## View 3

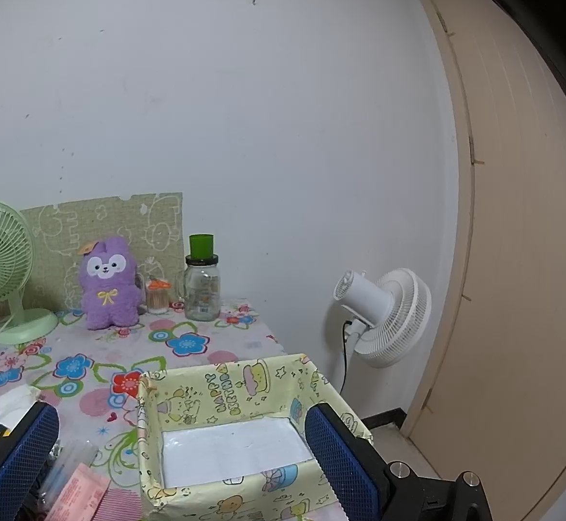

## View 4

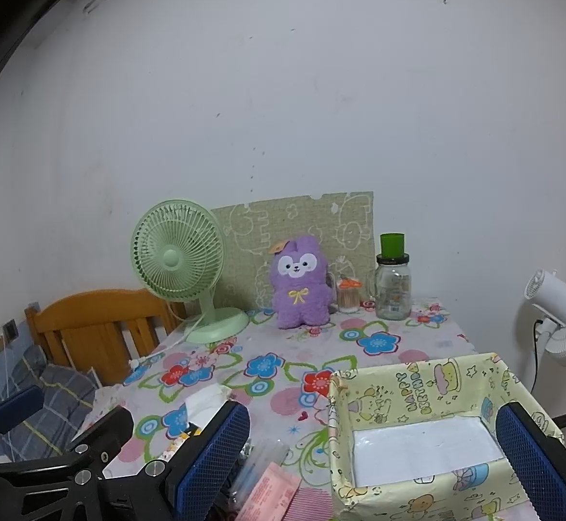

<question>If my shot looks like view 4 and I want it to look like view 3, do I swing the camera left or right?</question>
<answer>Right.</answer>
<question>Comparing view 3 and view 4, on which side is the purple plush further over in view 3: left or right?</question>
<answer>Left.</answer>
